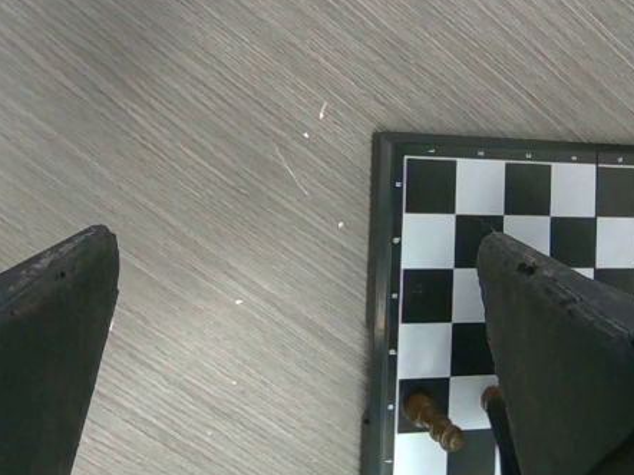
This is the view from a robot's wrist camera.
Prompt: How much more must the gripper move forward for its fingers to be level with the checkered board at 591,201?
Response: Estimated 14.8 cm.

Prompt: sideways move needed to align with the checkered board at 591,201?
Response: 17.9 cm to the right or so.

